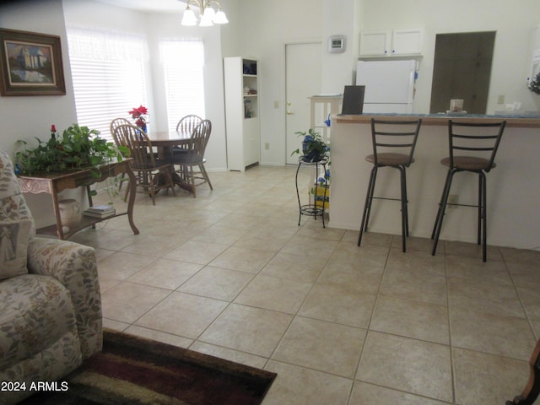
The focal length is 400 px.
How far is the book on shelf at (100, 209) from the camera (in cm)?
358.0
